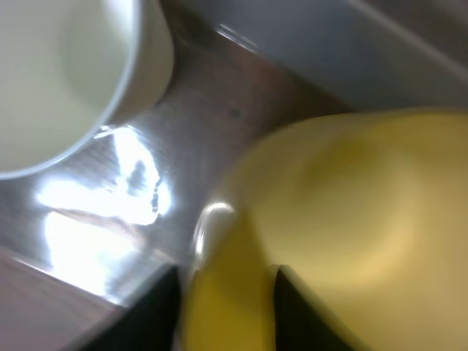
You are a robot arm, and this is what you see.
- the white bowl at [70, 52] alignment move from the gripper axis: 2.9 inches left, then 2.4 inches up
